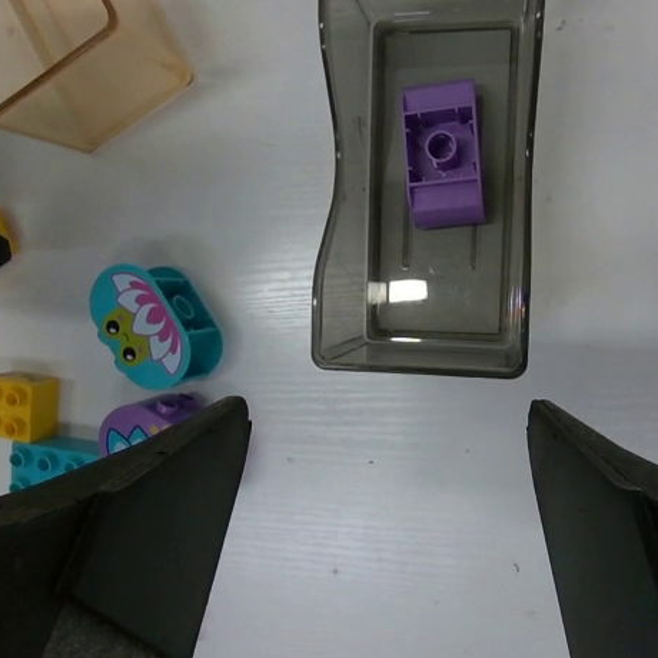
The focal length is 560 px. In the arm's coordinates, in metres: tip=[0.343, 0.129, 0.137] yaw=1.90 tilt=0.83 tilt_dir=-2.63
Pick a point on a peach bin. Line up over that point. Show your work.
Peach bin: pixel (59, 65)
Where the gripper would land: (424, 382)
Offset right in the image ≈ -0.146 m
Offset up in the image ≈ 0.124 m
Image right, in the arm's axes = (cos(yaw), sin(yaw)) = (cos(1.90), sin(1.90)) = (-0.323, 0.946)
Image up, in the arm's axes = (-sin(yaw), cos(yaw)) = (-0.946, -0.323)
Move = offset right · image right + offset up · image up = -0.146 · (-0.323, 0.946) + 0.124 · (-0.946, -0.323) = (-0.070, -0.178) m
Goal = tip + move = (0.343, 0.129) + (-0.070, -0.178) = (0.273, -0.049) m
Distance to move = √((-0.070)² + (-0.178)²) = 0.191 m
Lined up already (within 0.02 m)? 0.191 ≥ 0.02, so no
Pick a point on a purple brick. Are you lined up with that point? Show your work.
Purple brick: pixel (442, 152)
Where the gripper would land: (424, 382)
Offset right in the image ≈ -0.001 m
Offset up in the image ≈ 0.094 m
Image right, in the arm's axes = (cos(yaw), sin(yaw)) = (cos(1.90), sin(1.90)) = (-0.323, 0.946)
Image up, in the arm's axes = (-sin(yaw), cos(yaw)) = (-0.946, -0.323)
Move = offset right · image right + offset up · image up = -0.001 · (-0.323, 0.946) + 0.094 · (-0.946, -0.323) = (-0.089, -0.031) m
Goal = tip + move = (0.343, 0.129) + (-0.089, -0.031) = (0.254, 0.098) m
Distance to move = √((-0.089)² + (-0.031)²) = 0.094 m
Lined up (within 0.02 m)? 0.094 ≥ 0.02, so no
